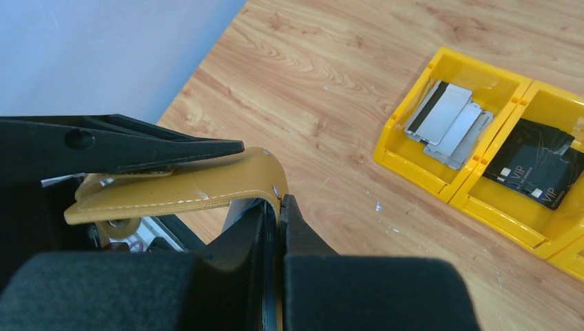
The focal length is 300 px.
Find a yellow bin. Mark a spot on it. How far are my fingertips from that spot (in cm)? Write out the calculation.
Where the fingertips would meet: at (277, 202), depth ≈ 14.9 cm
Yellow bin: at (497, 86), depth ≈ 39.5 cm
Forward = object depth − fingertip depth = 39.5 − 14.9 = 24.6 cm
Right of the fingertips ≈ 28.6 cm
Down from the fingertips ≈ -12.3 cm
Total distance = √(forward² + right² + down²) = √(24.6² + 28.6² + (-12.3)²) = 39.7 cm
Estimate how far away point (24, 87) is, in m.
0.457
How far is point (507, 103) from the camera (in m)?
0.399
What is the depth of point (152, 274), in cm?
3.2
